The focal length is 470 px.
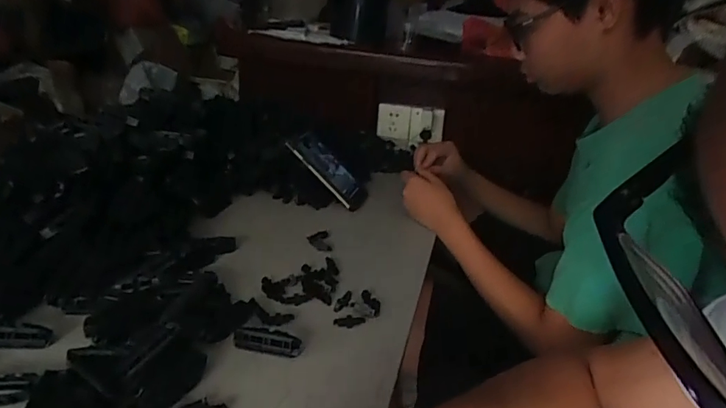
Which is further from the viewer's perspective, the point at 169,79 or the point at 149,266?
the point at 169,79

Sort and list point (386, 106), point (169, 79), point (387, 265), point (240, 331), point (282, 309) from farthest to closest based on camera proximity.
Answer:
1. point (169, 79)
2. point (386, 106)
3. point (387, 265)
4. point (282, 309)
5. point (240, 331)

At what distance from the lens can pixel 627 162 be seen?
1.691ft

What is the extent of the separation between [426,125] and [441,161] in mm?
330

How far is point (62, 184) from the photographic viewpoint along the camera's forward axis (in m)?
0.569

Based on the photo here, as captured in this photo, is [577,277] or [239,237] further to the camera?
[239,237]

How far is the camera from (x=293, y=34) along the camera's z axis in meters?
1.171

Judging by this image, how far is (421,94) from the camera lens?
1.246 m

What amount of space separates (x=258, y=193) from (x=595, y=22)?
55.8 centimetres

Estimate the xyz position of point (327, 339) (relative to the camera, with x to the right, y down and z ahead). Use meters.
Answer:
(-0.039, 0.147, 0.505)

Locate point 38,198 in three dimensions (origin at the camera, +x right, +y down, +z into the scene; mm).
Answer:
(-390, -7, 561)

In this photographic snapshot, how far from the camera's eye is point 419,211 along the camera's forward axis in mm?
725

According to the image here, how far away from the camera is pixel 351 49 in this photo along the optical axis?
3.745 feet

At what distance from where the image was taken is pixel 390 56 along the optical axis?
108.5 cm

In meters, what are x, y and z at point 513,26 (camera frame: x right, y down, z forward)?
(0.191, -0.225, 0.593)

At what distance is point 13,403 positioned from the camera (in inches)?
15.58

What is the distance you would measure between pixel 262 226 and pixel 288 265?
0.115m

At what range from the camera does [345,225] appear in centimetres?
73.7

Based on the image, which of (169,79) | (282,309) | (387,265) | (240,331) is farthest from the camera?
(169,79)

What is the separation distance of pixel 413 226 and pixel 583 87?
0.307 meters

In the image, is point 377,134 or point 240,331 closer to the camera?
point 240,331

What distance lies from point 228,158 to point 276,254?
0.216 meters

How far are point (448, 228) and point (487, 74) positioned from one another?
63.3 cm
